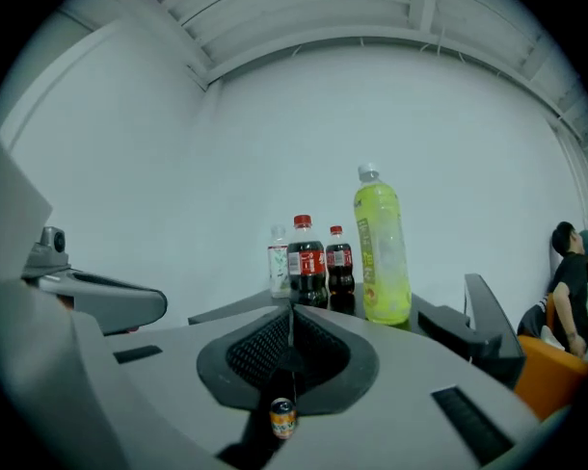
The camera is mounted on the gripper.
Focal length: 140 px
Camera-to-spot at (236, 151) range? Answer in centimetres. A rough figure will do.
71 centimetres.
Tell which is farther away: the spot at (375, 159) or the spot at (365, 214).
The spot at (375, 159).
From the camera, how far is the spot at (376, 222)? Answer in centimetres. A rough figure will do.
17 centimetres.
Could you tell me how far apart the spot at (410, 137) and the spot at (236, 151) really are? Answer in centimetres. A rough figure will do.
87 centimetres.
Tell me which of the spot at (297, 313) and the spot at (410, 137) is more distant from the lens.
The spot at (410, 137).
